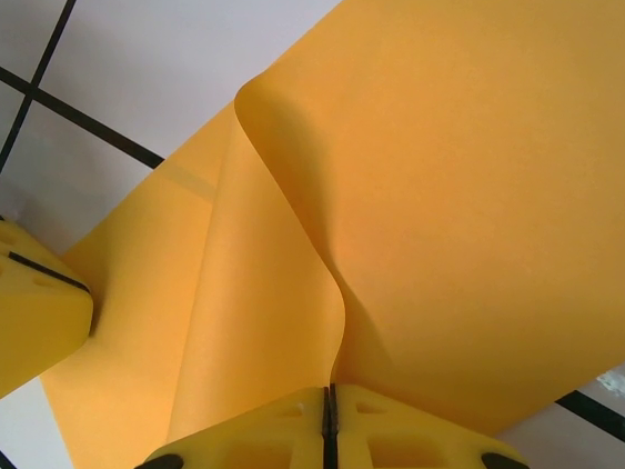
The surface at (57, 412) appears at a camera distance of 12 centimeters.
The range from the camera to the paper at (466, 177) is 9 centimeters.
The front-to-back separation from the surface at (167, 457) back to the surface at (106, 66) is 7 centimeters.
Measured from the camera, the surface at (302, 390) is 9 centimeters away.
From the paper at (466, 177) to the surface at (106, 66) it is 11 centimeters.
The photo places the surface at (238, 196) at a depth of 10 centimeters.
The surface at (433, 401) has a depth from the camera of 9 centimeters.
